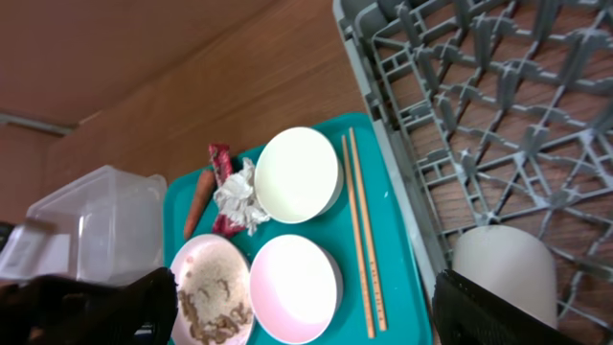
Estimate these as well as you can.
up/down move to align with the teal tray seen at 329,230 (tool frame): 6.3 inches down
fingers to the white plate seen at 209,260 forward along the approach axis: 12.1 inches
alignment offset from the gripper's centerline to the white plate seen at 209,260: 5.9 inches to the left, 10.0 inches down
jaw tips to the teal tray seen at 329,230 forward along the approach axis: 10.1 inches
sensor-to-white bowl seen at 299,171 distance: 15.5 inches
